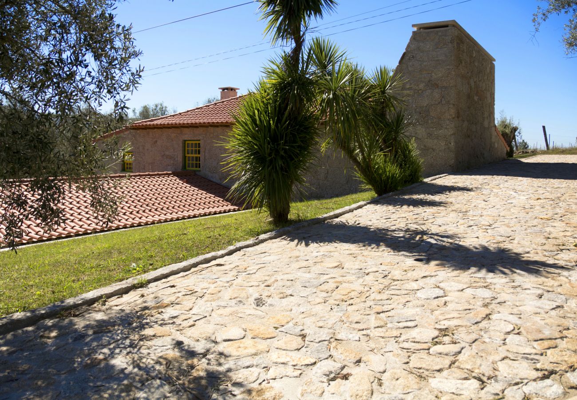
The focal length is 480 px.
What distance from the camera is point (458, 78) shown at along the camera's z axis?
14914 mm

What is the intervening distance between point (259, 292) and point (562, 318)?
2.83 m

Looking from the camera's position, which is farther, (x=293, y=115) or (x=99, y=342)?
(x=293, y=115)

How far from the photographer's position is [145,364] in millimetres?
3623

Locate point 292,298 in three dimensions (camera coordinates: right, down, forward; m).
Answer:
(0.04, 1.00, 4.96)

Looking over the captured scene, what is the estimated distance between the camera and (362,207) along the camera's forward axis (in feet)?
35.0

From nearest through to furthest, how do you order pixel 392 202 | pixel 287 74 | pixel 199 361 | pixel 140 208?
pixel 199 361 → pixel 287 74 → pixel 392 202 → pixel 140 208

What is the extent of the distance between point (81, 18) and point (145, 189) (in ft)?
38.6

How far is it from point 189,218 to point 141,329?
10.0 m

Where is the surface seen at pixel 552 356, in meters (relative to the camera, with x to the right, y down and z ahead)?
(1.89, 1.11, 3.45)

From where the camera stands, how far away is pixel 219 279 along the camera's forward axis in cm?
567

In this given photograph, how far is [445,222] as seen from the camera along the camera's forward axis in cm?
830

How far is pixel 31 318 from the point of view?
14.9 ft

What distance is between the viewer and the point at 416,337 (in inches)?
153

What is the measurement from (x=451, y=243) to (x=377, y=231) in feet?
4.55

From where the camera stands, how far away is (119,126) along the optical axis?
5.45 meters

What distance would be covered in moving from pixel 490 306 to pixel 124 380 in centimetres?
317

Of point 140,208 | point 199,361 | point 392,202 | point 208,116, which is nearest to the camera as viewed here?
point 199,361

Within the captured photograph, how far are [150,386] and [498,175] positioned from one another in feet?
44.1

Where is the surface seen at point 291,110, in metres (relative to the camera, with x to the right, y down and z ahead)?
(0.05, -1.61, 8.70)

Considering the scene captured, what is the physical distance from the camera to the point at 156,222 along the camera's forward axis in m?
13.4

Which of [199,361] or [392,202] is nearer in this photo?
[199,361]
